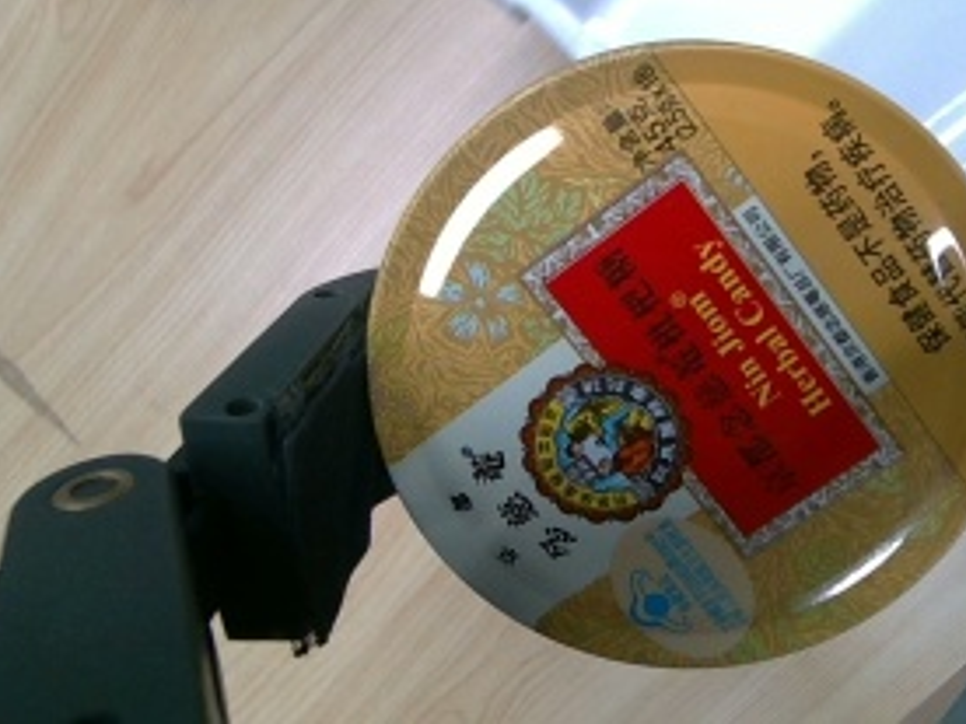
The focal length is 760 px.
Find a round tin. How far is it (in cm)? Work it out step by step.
Position in the image: (698, 313)
Endpoints: (696, 43), (696, 662)
Size in the image = 662 − 43 = 619 px
Real size ≈ 6.0 cm
Depth = focal length × real size ÷ size in the image = 760 × 6.0 ÷ 619 = 7.4 cm
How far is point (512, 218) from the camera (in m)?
0.07
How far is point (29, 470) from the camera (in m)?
0.30
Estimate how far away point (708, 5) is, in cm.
25.7
